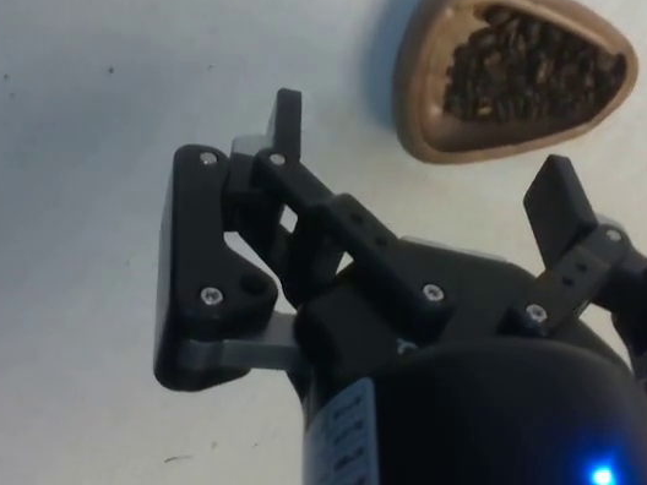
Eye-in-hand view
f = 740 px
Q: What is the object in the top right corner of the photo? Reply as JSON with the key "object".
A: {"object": "a brown, rounded triangular bowl with small dark pieces in it"}
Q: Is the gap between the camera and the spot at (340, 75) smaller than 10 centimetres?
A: No
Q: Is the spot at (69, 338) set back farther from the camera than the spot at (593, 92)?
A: Yes
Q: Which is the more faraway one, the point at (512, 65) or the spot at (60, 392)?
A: The spot at (60, 392) is further.
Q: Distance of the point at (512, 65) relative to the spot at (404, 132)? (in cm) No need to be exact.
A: It comes to 5 centimetres.
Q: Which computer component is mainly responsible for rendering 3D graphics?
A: The graphics processing unit (GPU)
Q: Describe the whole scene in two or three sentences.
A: A black robotic gripper with open, jointed fingers reaches over a pale surface. Near its fingers is a brown container holding small dark pieces, and a blue light glows on the gripper's body. A few tiny dark specks are scattered on the surface.
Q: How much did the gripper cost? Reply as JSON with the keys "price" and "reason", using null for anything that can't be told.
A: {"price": null, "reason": "The photo does not show what the gripper cost."}
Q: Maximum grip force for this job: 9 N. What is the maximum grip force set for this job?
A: The maximum grip force is 9 N.
